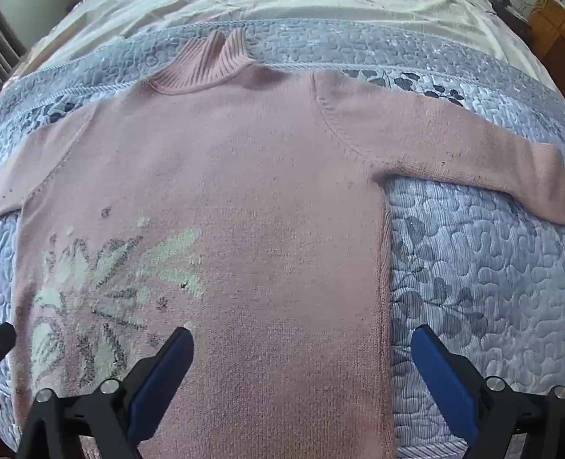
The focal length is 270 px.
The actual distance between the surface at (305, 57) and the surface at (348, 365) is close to 0.41 m.
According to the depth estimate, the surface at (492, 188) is 0.23 m from the camera.
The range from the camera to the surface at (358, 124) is 0.29 m.
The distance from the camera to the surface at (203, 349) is 0.20 m.
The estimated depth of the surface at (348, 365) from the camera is 0.19 m.
